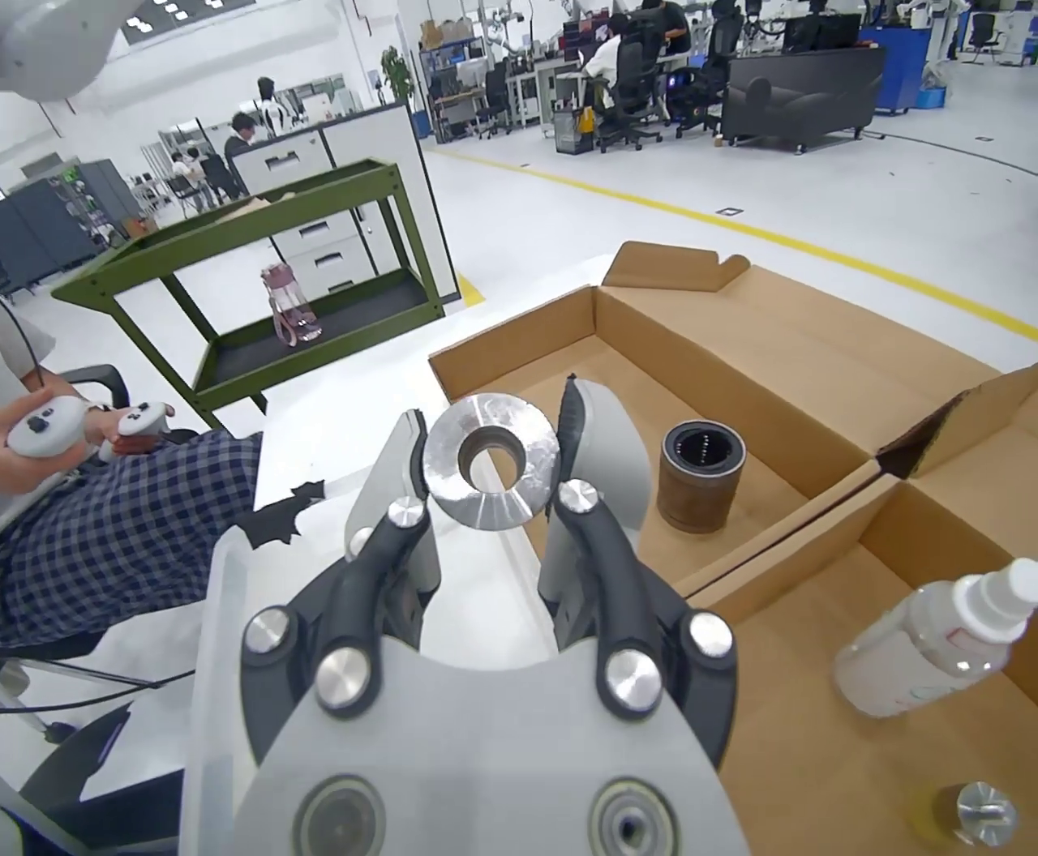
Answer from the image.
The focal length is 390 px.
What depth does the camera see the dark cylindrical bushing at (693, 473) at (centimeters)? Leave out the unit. 24.5
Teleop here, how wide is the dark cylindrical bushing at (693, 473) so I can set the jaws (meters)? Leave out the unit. 0.050
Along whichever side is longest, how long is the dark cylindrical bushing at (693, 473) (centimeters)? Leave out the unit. 8.3
